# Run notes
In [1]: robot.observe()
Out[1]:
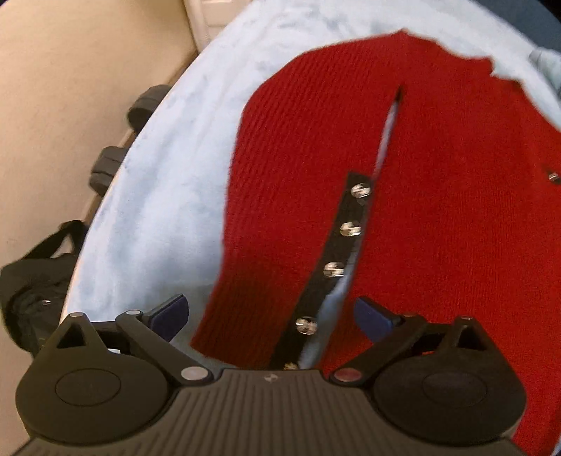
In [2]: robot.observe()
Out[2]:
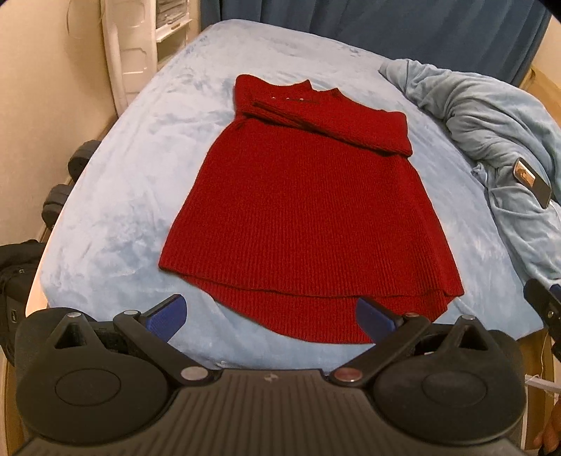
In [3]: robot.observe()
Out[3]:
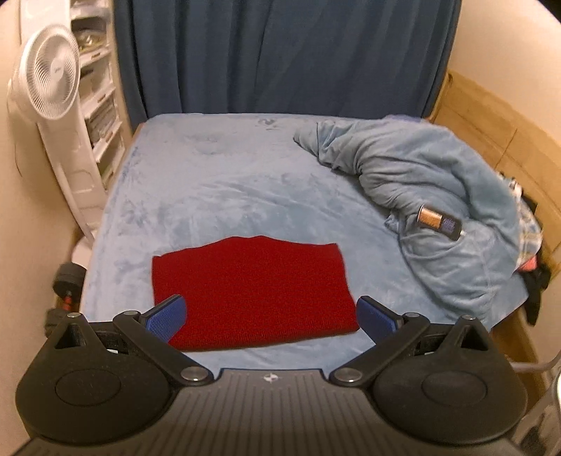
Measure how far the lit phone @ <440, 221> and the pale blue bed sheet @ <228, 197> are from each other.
0.738 metres
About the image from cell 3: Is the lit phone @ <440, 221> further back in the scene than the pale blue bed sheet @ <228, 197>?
no
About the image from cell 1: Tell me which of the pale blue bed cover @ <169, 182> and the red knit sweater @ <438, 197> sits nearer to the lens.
the red knit sweater
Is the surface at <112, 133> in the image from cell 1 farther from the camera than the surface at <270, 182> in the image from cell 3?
no
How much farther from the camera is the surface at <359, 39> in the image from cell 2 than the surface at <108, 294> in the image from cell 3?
0.495 metres
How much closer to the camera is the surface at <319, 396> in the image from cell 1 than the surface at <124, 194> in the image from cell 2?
0.324 metres
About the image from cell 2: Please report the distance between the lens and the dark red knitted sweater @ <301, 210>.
0.411 metres
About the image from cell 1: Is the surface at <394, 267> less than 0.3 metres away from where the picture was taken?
yes
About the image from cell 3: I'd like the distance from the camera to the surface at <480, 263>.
0.656 metres
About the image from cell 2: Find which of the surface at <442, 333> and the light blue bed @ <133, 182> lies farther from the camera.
the light blue bed @ <133, 182>
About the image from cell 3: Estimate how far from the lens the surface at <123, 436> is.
0.034 metres
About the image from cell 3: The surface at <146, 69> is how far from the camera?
1.097 metres
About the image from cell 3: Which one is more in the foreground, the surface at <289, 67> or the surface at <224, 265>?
the surface at <224, 265>
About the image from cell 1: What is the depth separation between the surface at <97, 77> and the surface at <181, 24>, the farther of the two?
0.191 metres
